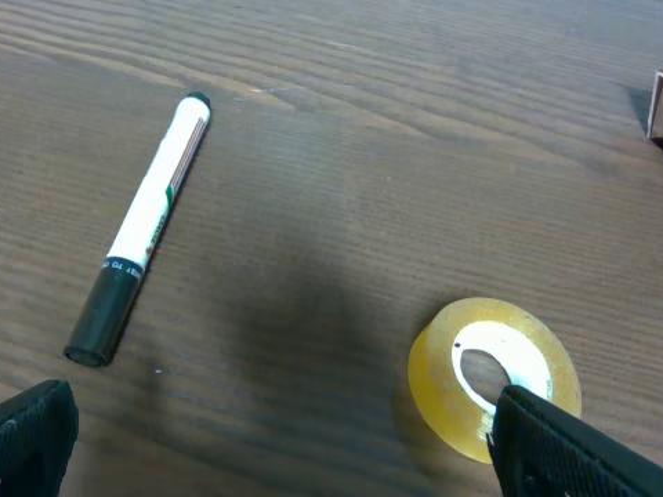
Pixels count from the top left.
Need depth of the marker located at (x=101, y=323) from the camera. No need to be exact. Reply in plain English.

I'd estimate 160 mm.

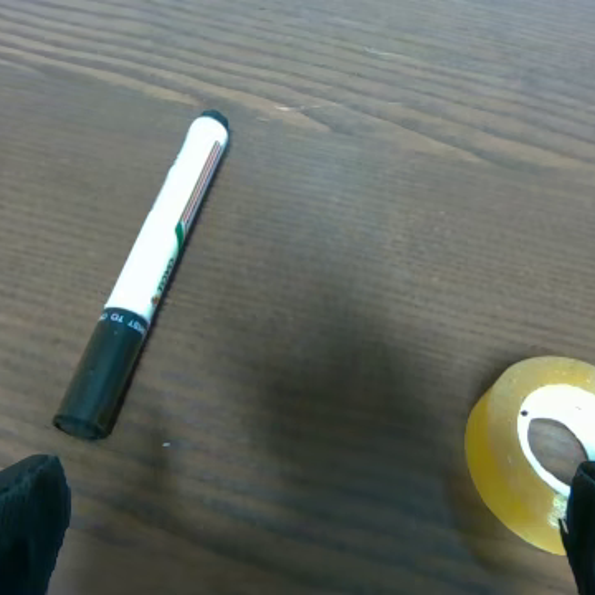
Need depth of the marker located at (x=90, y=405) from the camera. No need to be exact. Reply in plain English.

I'd estimate 156 mm.

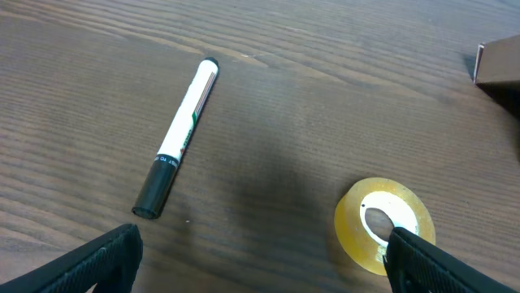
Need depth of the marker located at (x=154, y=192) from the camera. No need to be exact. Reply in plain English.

I'd estimate 160 mm.

